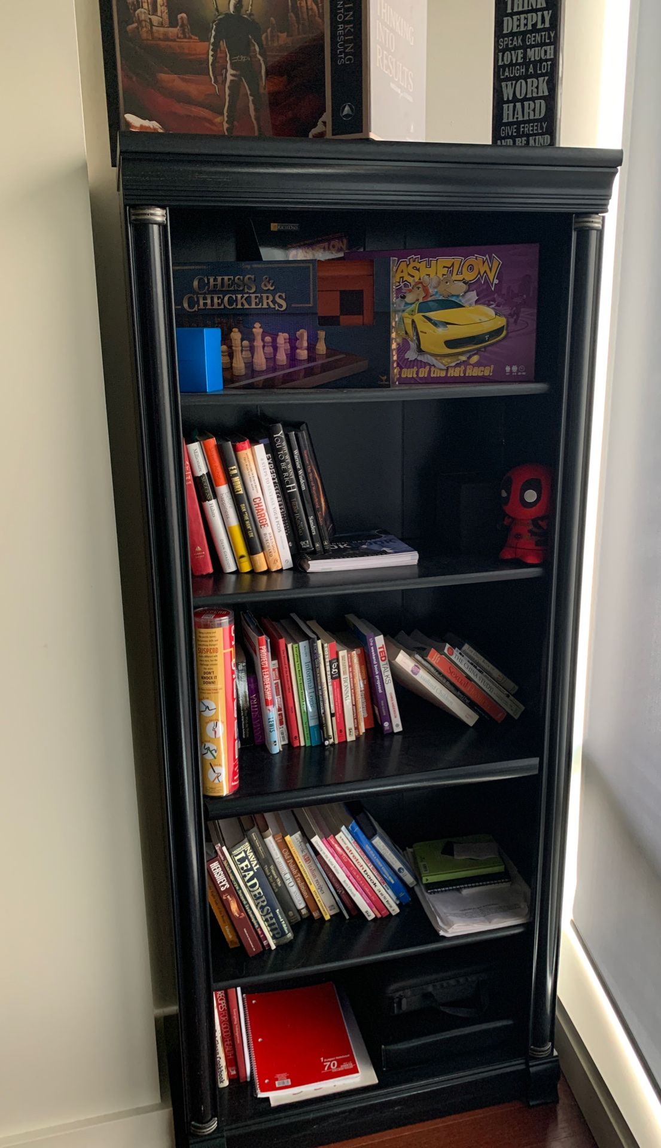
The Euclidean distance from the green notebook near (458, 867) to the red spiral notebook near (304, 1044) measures 0.5 m.
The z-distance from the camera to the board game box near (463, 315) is 2.1 m.
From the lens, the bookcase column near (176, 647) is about 2.0 m away.
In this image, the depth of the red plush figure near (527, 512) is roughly 2.1 m.
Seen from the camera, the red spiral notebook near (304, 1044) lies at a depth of 2.4 m.
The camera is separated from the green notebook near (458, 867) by 2.4 m.
